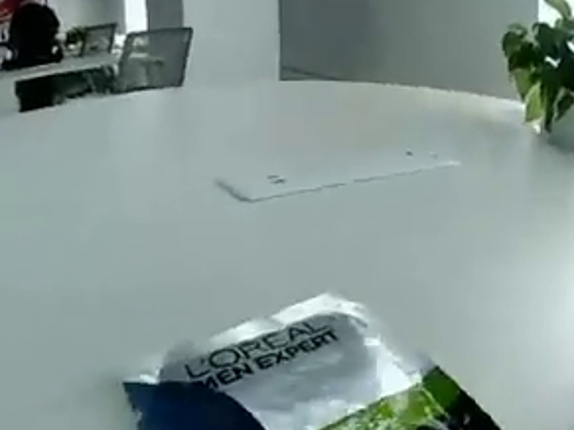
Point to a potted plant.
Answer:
[571,66]

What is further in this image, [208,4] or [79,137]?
[208,4]

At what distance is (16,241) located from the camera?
0.228 meters

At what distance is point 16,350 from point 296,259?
154 mm

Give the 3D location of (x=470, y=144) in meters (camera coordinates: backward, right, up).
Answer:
(-0.577, 0.279, 0.111)

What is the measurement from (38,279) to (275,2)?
9.640ft

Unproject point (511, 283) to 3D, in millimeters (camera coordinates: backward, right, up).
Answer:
(-239, 148, -35)

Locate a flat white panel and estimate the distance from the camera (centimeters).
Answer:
[328,174], 36.8 centimeters

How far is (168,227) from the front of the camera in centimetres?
25.7

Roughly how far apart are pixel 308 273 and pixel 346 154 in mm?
233

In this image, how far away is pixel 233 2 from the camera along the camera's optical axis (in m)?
2.530

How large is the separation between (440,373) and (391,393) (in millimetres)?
28

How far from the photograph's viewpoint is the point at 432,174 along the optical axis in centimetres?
40.9

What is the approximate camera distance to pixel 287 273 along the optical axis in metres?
0.221

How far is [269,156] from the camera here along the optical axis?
0.403m

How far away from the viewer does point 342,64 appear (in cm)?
311.7

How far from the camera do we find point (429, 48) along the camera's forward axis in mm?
2531

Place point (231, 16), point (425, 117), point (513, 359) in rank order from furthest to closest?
point (231, 16) → point (425, 117) → point (513, 359)
